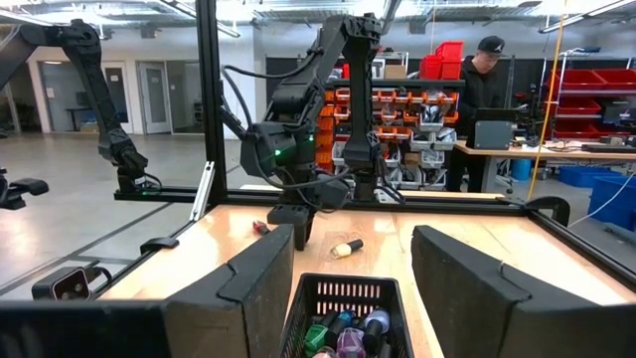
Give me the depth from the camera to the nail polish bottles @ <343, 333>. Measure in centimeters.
Roughly 33.8 cm.
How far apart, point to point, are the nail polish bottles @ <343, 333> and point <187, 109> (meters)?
Roughly 5.620 m.
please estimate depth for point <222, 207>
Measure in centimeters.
Roughly 80.0 cm.
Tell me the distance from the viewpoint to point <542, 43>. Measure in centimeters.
Roughly 465.4 cm.
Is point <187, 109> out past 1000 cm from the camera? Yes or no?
No.
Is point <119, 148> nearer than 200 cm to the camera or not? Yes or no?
Yes.
